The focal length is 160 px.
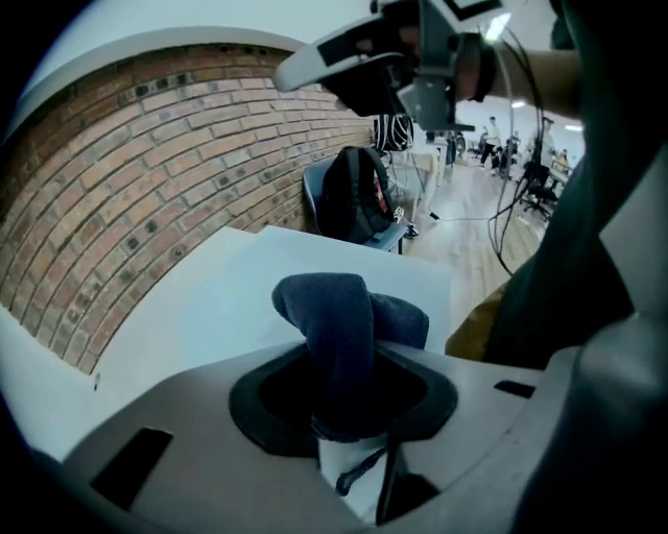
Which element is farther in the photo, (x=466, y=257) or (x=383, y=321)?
(x=466, y=257)

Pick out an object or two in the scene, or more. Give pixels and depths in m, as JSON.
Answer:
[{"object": "cloth", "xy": [351, 335], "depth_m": 0.085}]

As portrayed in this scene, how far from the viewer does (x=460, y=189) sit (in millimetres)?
2222

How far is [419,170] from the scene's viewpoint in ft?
4.027

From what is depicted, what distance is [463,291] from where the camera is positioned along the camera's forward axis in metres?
1.002

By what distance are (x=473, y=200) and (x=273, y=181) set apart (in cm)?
281.9

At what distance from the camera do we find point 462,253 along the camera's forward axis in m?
1.254

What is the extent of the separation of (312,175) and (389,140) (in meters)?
0.923

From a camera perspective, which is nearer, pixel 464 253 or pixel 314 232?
pixel 314 232

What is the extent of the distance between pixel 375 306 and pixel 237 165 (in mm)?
689

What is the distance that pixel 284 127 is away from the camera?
573 mm

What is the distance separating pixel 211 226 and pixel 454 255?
68.07 inches

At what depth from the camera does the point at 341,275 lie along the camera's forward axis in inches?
4.04

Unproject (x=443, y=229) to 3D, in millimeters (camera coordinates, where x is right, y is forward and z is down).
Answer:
(1152, 1519, -397)

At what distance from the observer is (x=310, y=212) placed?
0.918 meters

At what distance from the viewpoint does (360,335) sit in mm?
86

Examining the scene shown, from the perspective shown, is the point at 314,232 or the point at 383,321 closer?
the point at 383,321

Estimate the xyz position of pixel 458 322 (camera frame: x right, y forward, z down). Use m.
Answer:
(0.797, 0.857, 0.376)
